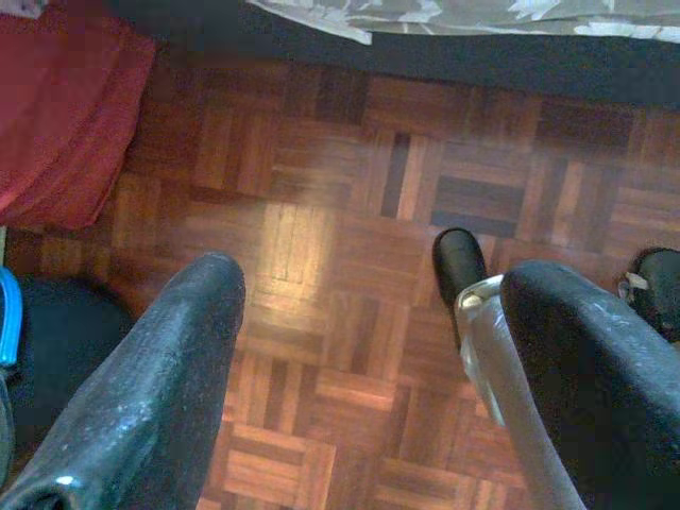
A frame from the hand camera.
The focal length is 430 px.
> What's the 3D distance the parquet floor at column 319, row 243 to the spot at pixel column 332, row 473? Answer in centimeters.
37.9 centimeters
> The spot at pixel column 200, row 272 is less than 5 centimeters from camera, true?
No
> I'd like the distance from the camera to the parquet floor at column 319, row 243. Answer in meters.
0.681 meters
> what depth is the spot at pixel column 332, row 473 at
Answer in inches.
28.0 inches
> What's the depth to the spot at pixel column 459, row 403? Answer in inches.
26.5 inches
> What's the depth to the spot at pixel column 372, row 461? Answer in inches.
27.5 inches
